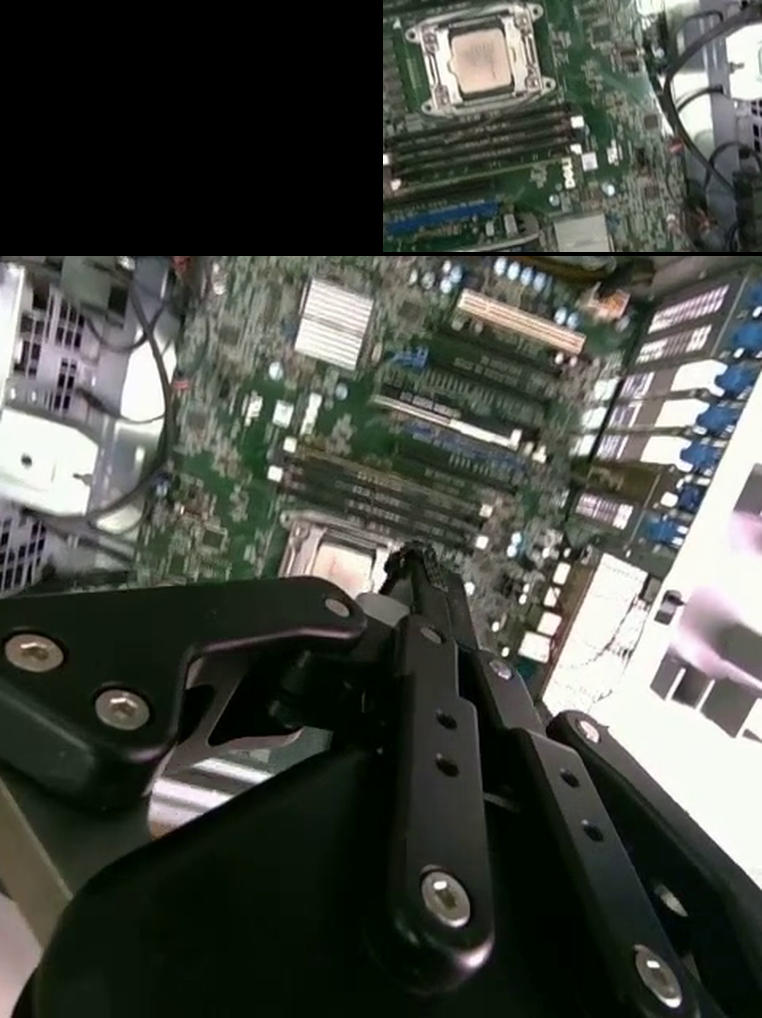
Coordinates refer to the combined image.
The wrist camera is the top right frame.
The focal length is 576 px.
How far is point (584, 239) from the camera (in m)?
0.464
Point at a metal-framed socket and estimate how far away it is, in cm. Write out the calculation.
Location: (480, 13)
Edge pixels: (425, 70), (536, 46)
Size in pixels = √((536 − 425)² + (70 − 46)²) = 114 px
True size ≈ 8.5 cm
Distance from the camera = focal length × true size ÷ size in pixels = 576 × 8.5 ÷ 114 = 42.9 cm
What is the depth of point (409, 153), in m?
0.444
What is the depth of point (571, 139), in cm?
44.4
